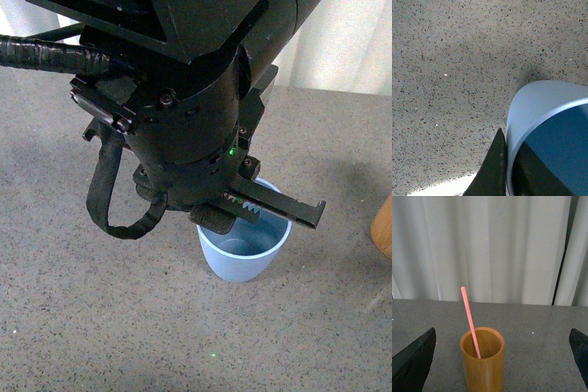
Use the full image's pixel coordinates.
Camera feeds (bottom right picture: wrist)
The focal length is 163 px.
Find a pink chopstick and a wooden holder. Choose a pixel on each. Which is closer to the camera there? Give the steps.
Pink chopstick: at (470, 323), depth: about 30.6 cm
Wooden holder: at (482, 369), depth: about 26.6 cm
Depths: 26.6 < 30.6
Closer to the camera: wooden holder
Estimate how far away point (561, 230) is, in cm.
48.6
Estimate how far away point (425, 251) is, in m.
0.60
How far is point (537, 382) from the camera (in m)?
0.35
